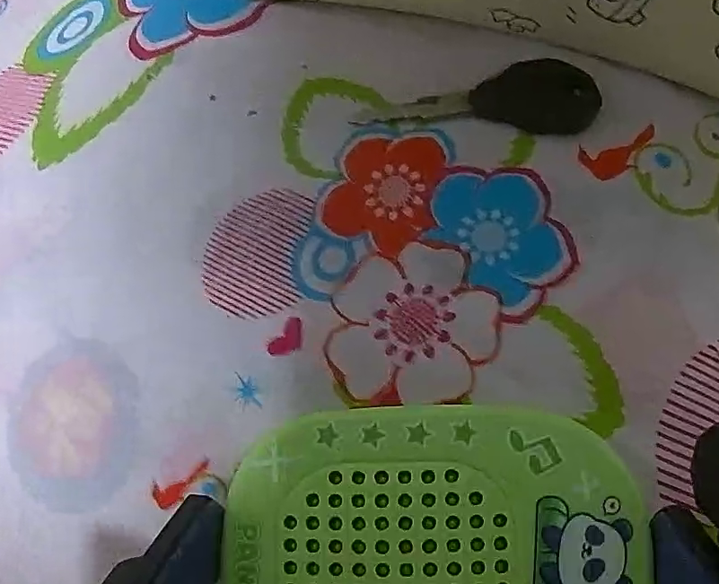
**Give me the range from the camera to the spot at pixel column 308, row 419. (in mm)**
114 millimeters

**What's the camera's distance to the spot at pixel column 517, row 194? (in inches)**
5.6 inches

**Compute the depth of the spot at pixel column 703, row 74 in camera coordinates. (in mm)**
140 millimeters

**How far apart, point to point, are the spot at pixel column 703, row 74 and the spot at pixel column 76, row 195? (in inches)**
8.0 inches

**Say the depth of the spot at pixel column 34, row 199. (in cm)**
16.5 centimeters

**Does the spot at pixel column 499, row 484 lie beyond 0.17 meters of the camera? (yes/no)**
no

